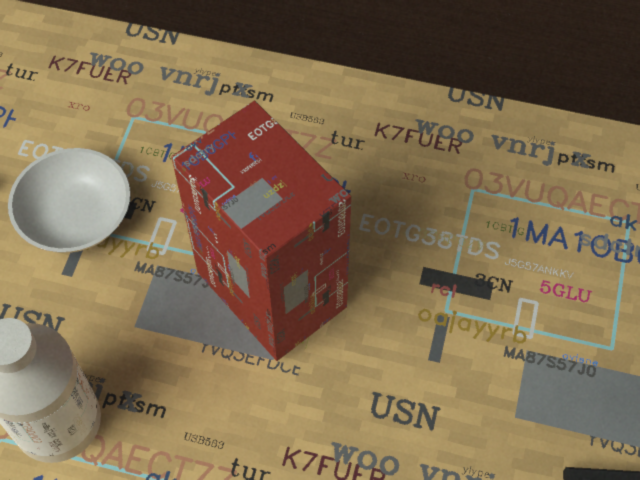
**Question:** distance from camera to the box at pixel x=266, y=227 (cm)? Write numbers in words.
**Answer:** Sixty-four centimetres

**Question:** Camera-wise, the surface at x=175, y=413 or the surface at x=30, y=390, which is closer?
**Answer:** The surface at x=30, y=390

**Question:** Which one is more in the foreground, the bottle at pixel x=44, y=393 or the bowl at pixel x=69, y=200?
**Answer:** The bottle

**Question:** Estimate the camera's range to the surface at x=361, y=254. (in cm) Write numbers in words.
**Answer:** Eighty-one centimetres

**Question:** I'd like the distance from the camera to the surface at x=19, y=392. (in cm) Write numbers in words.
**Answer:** Sixty-five centimetres

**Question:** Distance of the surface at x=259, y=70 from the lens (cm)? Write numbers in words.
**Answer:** Ninety centimetres

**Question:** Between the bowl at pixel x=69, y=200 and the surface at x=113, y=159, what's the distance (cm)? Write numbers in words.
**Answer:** Five centimetres

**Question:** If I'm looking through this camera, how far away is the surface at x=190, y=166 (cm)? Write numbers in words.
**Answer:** Sixty-six centimetres

